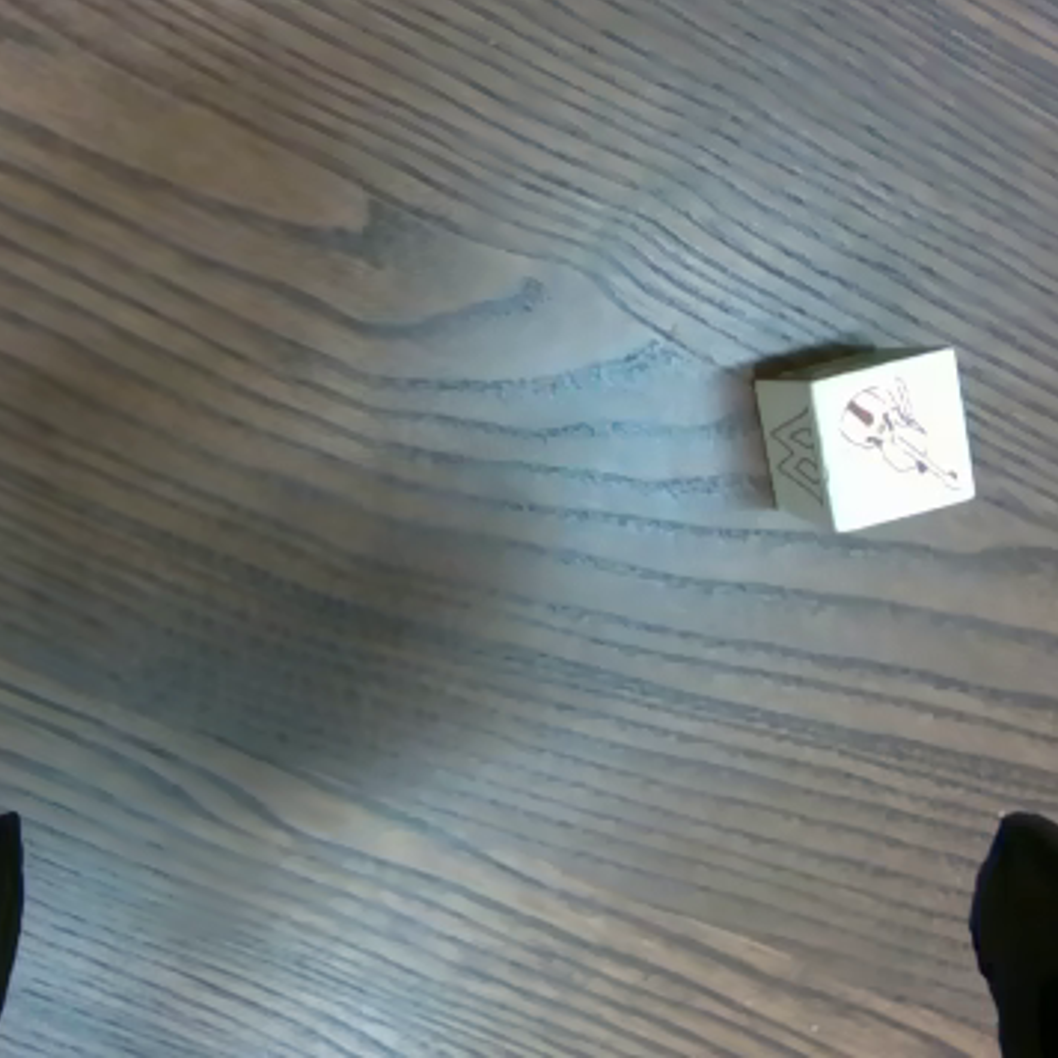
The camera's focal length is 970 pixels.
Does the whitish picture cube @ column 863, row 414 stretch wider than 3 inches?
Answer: No
